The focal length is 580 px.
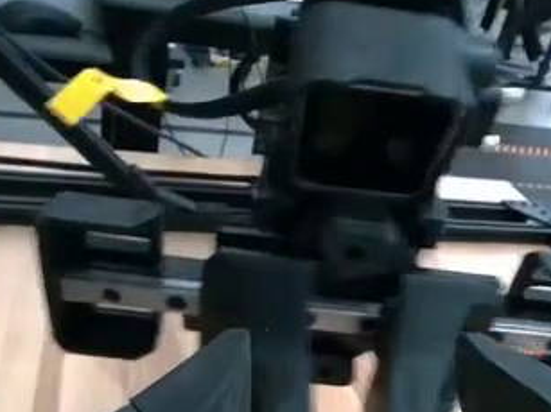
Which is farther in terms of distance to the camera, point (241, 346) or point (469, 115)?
point (469, 115)

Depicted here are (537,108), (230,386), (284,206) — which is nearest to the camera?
(230,386)

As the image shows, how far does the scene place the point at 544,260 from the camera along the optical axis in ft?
0.579

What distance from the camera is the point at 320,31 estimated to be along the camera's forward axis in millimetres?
176

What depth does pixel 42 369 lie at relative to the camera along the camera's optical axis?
0.422m

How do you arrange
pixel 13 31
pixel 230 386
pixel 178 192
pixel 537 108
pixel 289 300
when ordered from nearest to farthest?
pixel 230 386 < pixel 289 300 < pixel 178 192 < pixel 13 31 < pixel 537 108

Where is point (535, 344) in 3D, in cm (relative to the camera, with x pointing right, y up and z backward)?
(8.4, -4.5, -18.1)

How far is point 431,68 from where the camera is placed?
164 mm

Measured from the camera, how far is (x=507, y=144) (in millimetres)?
3972

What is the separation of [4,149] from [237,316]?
0.606 metres

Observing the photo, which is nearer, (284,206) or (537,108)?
(284,206)

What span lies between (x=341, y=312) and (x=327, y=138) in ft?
0.177

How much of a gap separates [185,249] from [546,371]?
0.522m

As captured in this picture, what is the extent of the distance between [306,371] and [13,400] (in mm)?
320

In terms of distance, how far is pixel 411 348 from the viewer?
15.4 cm

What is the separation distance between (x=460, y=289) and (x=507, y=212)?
674 millimetres

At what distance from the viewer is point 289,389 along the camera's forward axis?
5.70 inches

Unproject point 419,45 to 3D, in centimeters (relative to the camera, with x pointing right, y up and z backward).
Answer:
(4.1, 4.6, -16.9)

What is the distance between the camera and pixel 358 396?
17.73 inches

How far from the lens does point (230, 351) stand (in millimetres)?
94

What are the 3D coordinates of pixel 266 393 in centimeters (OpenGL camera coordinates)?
(-0.2, -4.7, -14.4)

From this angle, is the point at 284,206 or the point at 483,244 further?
the point at 483,244

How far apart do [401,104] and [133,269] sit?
0.312 feet
